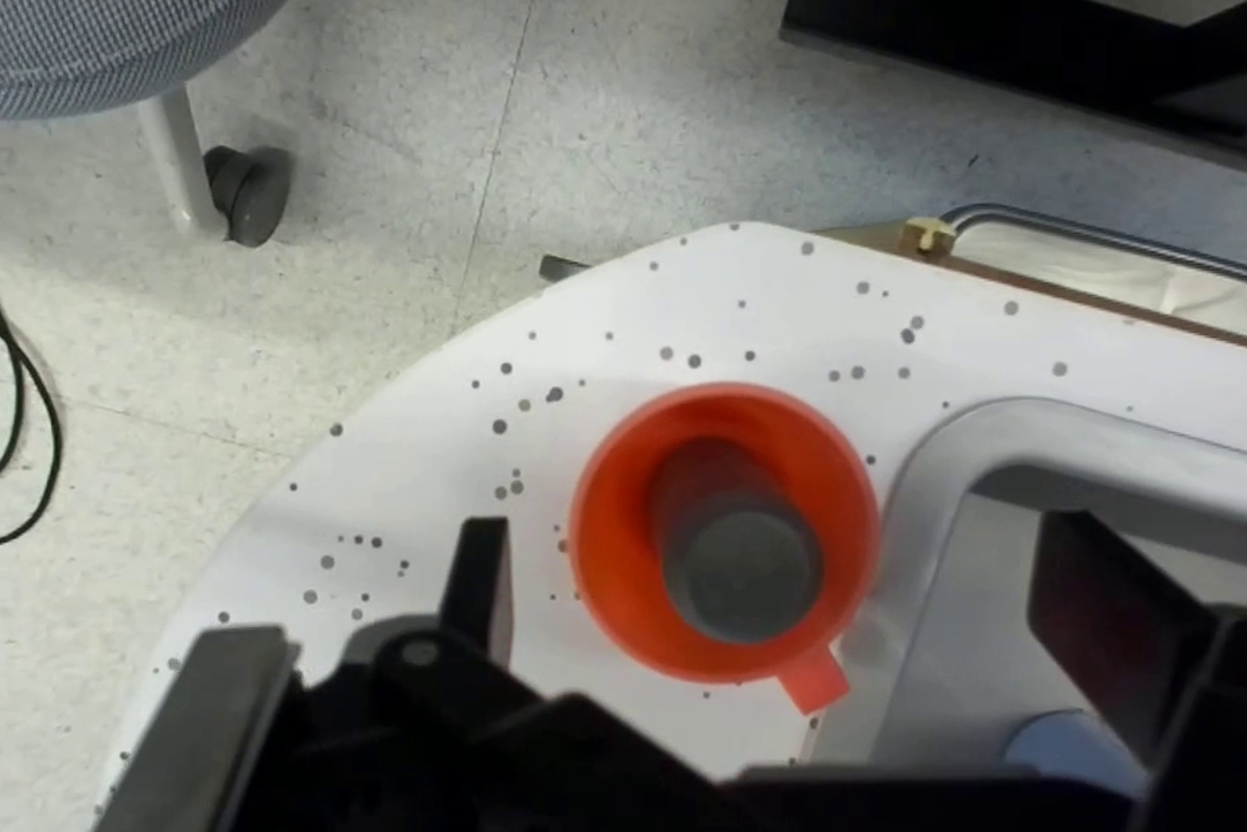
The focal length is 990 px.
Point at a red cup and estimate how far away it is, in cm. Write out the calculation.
Pixel: (599, 547)
Edges: (575, 496), (874, 571)
Span in pixels = sqrt((874 - 575)^2 + (571 - 496)^2) = 308 px
Actual span: about 5.6 cm
Distance from the camera = focal length * actual span / span in pixels = 990 * 5.6 / 308 = 18.0 cm
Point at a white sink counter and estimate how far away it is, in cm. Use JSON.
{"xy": [437, 451], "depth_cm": 22.1}
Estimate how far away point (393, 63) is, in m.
0.739
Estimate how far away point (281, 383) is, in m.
0.778
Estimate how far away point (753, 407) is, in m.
0.184
